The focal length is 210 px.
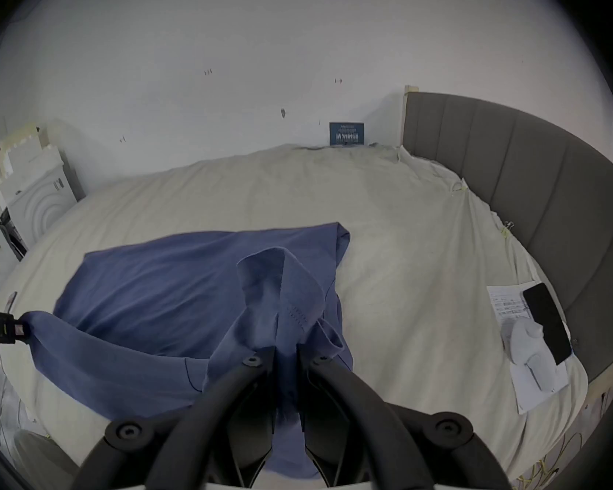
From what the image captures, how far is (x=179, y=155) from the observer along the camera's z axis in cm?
95.6

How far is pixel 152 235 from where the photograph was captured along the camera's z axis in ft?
1.325

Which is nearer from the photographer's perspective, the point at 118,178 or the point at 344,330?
the point at 344,330

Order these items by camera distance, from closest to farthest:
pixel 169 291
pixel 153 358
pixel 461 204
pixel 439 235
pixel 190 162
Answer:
pixel 153 358 → pixel 169 291 → pixel 439 235 → pixel 461 204 → pixel 190 162

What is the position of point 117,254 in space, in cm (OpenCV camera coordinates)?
(-43.1, 1.6, 34.6)

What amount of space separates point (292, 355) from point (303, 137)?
1065 millimetres

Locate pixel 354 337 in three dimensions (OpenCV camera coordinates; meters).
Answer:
(0.059, 0.108, 0.226)

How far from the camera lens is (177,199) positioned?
1.782 feet

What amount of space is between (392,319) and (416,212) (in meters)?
0.266

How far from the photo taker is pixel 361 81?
0.797m

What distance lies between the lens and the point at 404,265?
302mm

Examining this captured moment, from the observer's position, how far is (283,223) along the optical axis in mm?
402

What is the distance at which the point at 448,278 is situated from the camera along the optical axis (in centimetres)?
27.4

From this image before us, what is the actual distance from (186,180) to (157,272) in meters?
0.525

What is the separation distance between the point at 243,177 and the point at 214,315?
1.609ft

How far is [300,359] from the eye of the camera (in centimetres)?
8.5

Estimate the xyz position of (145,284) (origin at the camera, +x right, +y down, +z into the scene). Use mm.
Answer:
(-279, 66, 286)

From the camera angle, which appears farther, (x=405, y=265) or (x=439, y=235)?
(x=439, y=235)

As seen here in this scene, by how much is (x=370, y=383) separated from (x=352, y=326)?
2.86 inches

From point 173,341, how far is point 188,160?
1090mm

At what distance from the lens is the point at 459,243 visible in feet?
1.066

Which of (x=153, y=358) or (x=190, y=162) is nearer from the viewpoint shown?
(x=153, y=358)

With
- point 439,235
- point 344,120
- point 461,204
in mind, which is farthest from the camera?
point 344,120
